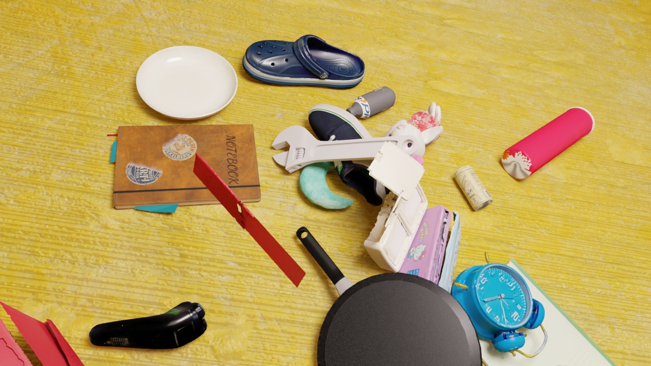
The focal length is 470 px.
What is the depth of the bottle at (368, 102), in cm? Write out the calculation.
Edge pixels: (348, 111), (394, 92)
Actual size across the line of sight ≈ 10.0 cm
Size in the image = √((394 − 348)² + (111 − 92)²) = 50 px
Distance from the camera = focal length × actual size ÷ size in the image = 470 × 10.0 ÷ 50 = 94.0 cm
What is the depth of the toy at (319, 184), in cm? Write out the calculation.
Edge pixels: (313, 163), (336, 209)
Actual size across the line of sight ≈ 9.1 cm
Size in the image = √((336 − 313)² + (209 − 163)²) = 51 px
Distance from the camera = focal length × actual size ÷ size in the image = 470 × 9.1 ÷ 51 = 83.9 cm
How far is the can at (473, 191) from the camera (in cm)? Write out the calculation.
Edge pixels: (459, 168), (484, 207)
Actual size across the line of sight ≈ 8.7 cm
Size in the image = √((484 − 459)² + (207 − 168)²) = 46 px
Distance from the camera = focal length × actual size ÷ size in the image = 470 × 8.7 ÷ 46 = 88.9 cm
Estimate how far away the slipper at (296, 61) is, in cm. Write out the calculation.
Edge pixels: (242, 58), (365, 65)
Actual size across the line of sight ≈ 24.7 cm
Size in the image = √((365 − 242)² + (65 − 58)²) = 123 px
Distance from the camera = focal length × actual size ÷ size in the image = 470 × 24.7 ÷ 123 = 94.4 cm
